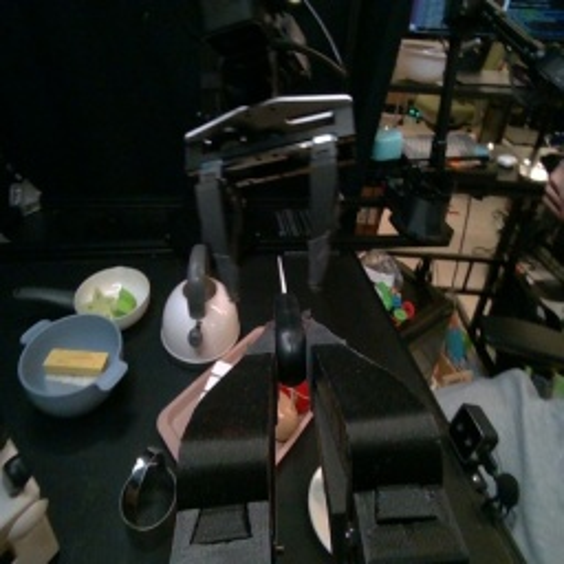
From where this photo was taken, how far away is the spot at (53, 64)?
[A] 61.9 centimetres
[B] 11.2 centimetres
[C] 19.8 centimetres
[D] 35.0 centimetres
A
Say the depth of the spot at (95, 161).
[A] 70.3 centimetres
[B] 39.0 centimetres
A
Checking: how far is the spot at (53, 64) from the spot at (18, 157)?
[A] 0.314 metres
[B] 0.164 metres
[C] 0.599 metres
B
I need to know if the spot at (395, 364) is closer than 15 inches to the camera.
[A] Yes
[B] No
B
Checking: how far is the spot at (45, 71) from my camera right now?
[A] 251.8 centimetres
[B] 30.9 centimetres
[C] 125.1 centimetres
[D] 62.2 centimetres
D
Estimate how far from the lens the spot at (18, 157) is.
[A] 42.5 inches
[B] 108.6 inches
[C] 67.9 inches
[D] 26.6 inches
D
